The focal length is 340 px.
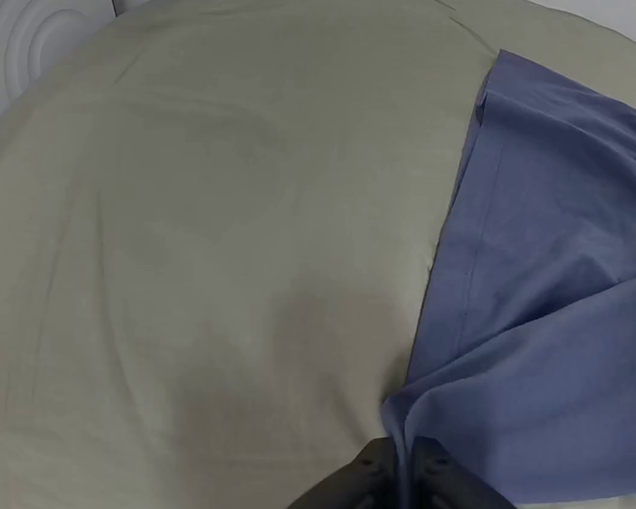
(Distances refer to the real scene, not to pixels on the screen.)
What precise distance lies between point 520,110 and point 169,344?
271 millimetres

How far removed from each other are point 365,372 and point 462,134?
0.176 meters

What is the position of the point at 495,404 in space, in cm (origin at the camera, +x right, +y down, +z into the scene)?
(7.0, 6.0, 11.5)

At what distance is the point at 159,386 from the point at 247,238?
0.268 ft

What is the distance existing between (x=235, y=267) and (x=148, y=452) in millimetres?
92

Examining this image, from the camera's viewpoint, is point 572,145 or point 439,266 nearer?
point 439,266

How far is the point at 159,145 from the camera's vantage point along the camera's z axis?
0.241 metres

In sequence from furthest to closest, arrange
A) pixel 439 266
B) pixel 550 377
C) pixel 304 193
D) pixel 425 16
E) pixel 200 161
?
1. pixel 425 16
2. pixel 200 161
3. pixel 304 193
4. pixel 439 266
5. pixel 550 377

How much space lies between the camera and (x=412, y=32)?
1.172 ft

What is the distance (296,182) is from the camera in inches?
7.74

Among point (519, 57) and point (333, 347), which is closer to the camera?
point (333, 347)

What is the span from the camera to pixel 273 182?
0.652 ft

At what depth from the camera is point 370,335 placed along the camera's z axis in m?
0.139

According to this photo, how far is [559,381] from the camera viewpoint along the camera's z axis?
4.61 inches

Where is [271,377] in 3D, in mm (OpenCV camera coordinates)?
(-20, 48, 133)

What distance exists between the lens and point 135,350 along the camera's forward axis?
0.147 meters

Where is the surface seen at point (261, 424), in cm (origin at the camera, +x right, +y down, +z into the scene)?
(-2.5, 6.4, 12.2)

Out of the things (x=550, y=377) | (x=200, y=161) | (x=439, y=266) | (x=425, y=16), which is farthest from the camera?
(x=425, y=16)

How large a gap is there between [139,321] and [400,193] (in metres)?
0.150

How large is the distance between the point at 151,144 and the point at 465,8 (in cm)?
55.4

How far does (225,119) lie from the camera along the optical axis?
249 millimetres

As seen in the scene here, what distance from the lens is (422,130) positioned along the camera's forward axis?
0.722 ft

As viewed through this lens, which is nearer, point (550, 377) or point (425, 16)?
point (550, 377)
